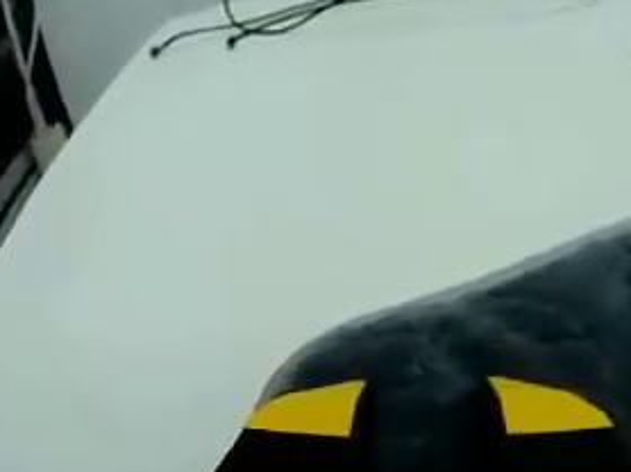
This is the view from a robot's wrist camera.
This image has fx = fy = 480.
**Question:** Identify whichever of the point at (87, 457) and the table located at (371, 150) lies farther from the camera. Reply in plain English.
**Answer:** Of the point at (87, 457) and the table located at (371, 150), the one farther from the camera is the table located at (371, 150).

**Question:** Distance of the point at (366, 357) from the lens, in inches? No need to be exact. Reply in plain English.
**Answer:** The point at (366, 357) appears at a camera distance of 5in.

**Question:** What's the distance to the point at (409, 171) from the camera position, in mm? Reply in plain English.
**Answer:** Along the camera's viewing axis, the point at (409, 171) is 231mm out.

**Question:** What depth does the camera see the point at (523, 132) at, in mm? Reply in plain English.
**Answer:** The range from the camera to the point at (523, 132) is 235mm.

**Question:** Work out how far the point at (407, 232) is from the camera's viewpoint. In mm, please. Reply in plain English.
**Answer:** Looking through the camera, the point at (407, 232) is about 197mm away.

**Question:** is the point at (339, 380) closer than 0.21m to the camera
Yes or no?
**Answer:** yes

